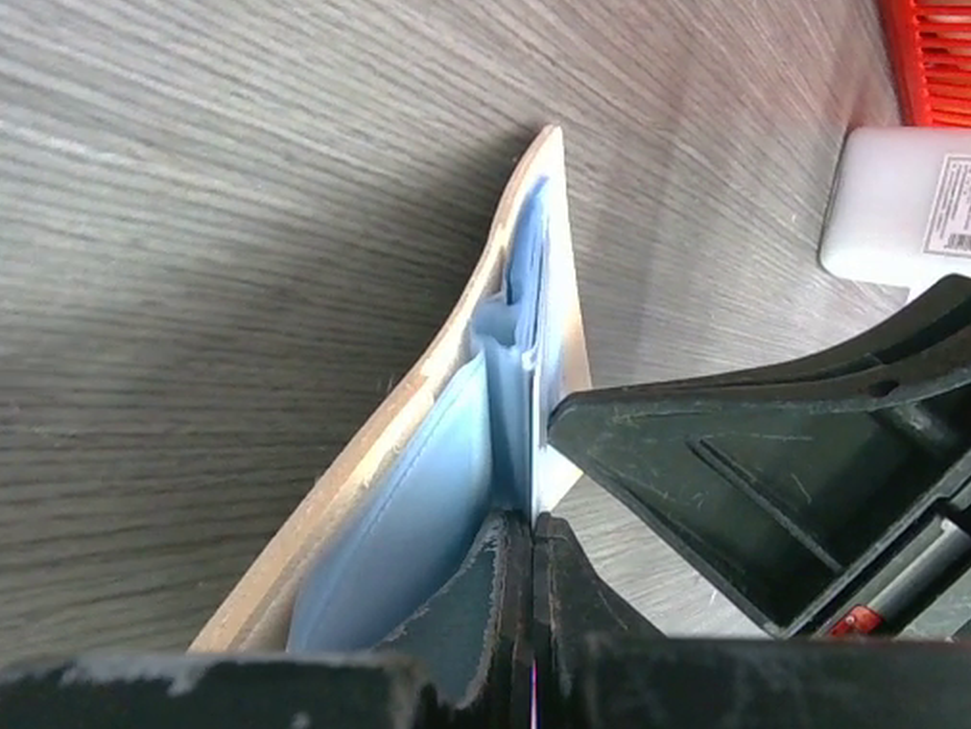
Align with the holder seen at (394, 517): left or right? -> Left.
